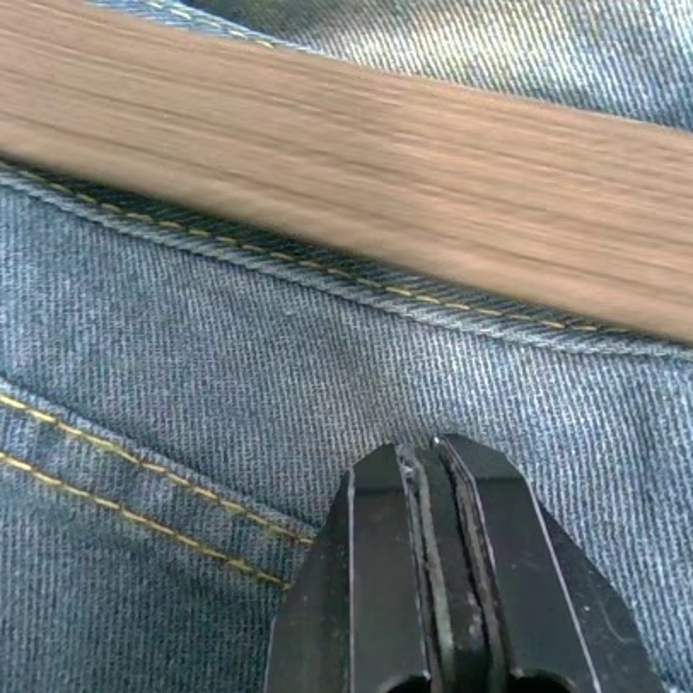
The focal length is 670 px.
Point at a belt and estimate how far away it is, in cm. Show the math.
Location: (434, 190)
Opposite edges: (396, 263), (442, 83)
Span in pixels = √((442 − 396)² + (263 − 83)²) = 186 px
True span ≈ 2.9 cm
Distance = focal length × true span ÷ span in pixels = 670 × 2.9 ÷ 186 = 10.4 cm
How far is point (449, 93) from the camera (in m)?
0.102
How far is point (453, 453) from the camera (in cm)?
8.5
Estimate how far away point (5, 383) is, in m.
0.096
